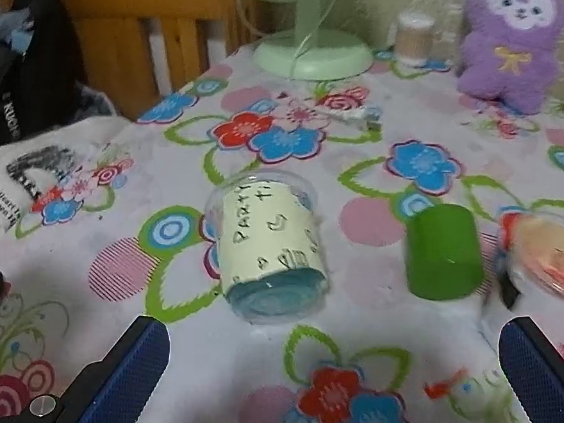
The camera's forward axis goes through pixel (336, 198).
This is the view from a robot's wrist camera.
Find the purple plush toy in the camera frame (x right, y forward, z up) and report its coordinates in centimetres.
[22.5, 41.9, 21.7]
Give the 3D coordinates of the green cup relative to the camera origin, in centimetres, with the axis convention x right, y forward, z up.
[6.4, 23.2, -2.8]
